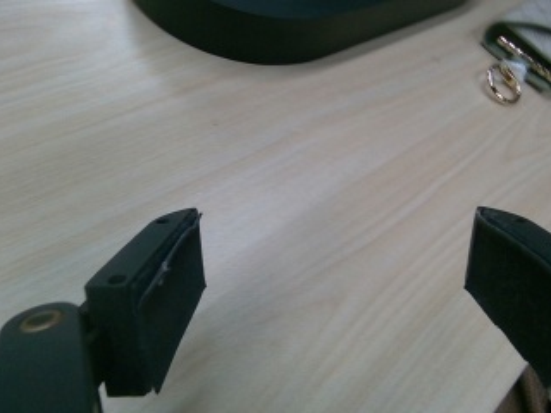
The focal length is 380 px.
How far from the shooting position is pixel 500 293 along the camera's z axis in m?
0.08

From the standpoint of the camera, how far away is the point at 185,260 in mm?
88

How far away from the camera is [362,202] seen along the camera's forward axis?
0.17 metres

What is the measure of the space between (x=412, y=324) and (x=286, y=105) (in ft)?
0.40

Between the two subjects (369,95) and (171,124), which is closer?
(171,124)

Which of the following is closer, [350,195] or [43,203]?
[43,203]

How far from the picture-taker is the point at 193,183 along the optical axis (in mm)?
162

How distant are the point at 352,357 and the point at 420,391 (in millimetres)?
30

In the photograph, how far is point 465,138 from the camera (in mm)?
210

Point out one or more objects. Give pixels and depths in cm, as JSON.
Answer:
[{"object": "pouch", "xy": [548, 38], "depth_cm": 24.2}]

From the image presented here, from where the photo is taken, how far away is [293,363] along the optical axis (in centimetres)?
13.5

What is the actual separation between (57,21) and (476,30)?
10.74 inches

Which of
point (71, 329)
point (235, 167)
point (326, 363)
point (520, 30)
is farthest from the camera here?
point (520, 30)

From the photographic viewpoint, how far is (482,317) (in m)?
0.16

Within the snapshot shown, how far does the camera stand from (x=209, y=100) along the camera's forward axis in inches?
7.27

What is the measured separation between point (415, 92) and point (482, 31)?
0.353ft

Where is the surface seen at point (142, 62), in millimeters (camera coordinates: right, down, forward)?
(-65, -70, 187)

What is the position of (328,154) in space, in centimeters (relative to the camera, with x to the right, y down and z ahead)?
(2.6, -2.6, 18.4)
